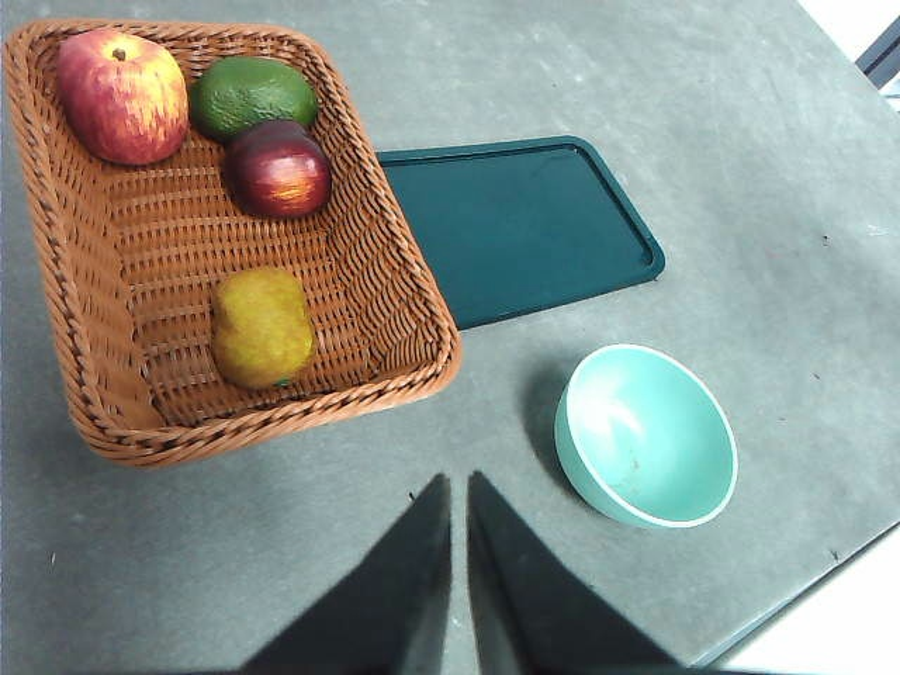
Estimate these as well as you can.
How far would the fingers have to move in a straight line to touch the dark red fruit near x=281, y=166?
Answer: Around 31.7 cm to the dark red fruit near x=281, y=166.
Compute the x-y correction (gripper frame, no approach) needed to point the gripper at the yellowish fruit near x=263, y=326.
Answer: To center the yellowish fruit near x=263, y=326 on the tool axis, the gripper moves 10.4 cm left and 4.1 cm down.
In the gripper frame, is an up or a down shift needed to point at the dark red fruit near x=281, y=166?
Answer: For pointing at the dark red fruit near x=281, y=166, the required vertical shift in the tool frame is up.
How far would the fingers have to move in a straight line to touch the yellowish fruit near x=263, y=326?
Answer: Around 23.9 cm to the yellowish fruit near x=263, y=326.
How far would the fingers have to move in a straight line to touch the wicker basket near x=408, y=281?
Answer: Around 27.2 cm to the wicker basket near x=408, y=281.
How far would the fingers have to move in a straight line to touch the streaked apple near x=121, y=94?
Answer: Around 35.0 cm to the streaked apple near x=121, y=94.
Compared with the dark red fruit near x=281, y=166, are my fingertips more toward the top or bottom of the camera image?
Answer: The fingertips are closer to the bottom edge than the dark red fruit near x=281, y=166.
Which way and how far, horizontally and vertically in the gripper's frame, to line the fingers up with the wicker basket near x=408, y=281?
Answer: The in-plane displacement from the gripper axis to the wicker basket near x=408, y=281 amounts to 3.3 cm left and 3.2 cm down.
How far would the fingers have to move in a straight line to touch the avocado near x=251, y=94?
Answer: Around 37.0 cm to the avocado near x=251, y=94.
